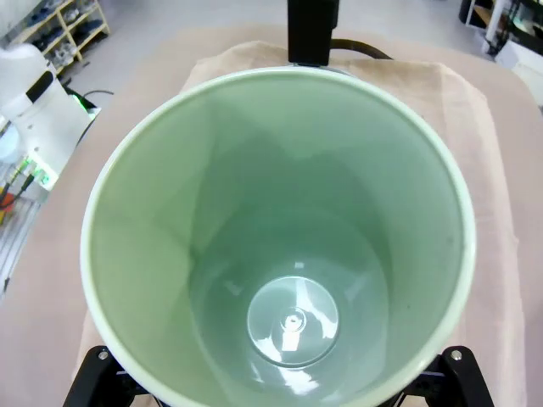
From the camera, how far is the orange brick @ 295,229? I can't tell, because I don't see any orange brick.
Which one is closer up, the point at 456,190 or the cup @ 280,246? The point at 456,190.
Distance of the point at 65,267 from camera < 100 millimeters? No.
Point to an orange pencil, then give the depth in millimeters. This image doesn't seem to have an orange pencil in it.
